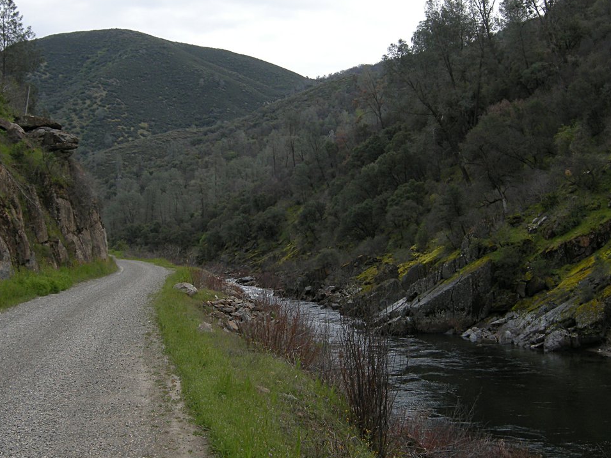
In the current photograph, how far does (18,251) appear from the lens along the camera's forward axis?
20.7 m

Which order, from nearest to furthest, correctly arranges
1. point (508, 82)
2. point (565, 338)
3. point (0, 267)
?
point (0, 267) → point (565, 338) → point (508, 82)

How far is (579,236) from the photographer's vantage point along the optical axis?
2609 centimetres

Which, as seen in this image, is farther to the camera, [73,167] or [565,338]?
[73,167]

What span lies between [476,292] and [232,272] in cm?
4477

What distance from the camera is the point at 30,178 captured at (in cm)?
2720

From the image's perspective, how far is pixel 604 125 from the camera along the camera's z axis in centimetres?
3486

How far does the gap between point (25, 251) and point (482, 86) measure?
4208 centimetres

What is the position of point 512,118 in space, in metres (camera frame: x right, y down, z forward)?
(15.69, -8.41, 42.16)

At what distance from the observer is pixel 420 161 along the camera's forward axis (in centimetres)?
5423

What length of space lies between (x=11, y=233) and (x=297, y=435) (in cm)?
1843

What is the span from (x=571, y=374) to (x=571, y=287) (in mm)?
7442

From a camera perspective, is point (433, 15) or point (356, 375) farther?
point (433, 15)

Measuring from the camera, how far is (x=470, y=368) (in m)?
18.7

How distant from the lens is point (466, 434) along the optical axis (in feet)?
36.4

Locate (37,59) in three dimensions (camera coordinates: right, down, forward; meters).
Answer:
(-24.57, -15.49, 48.13)

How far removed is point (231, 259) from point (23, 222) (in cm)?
5527

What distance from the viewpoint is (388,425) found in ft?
25.6

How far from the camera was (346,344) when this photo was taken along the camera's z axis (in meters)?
7.75

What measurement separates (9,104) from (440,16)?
3818 cm

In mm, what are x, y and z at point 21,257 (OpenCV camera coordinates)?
(-11337, 1136, 20703)

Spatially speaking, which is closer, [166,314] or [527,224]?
[166,314]

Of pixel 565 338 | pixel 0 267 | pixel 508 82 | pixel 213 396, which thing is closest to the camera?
pixel 213 396
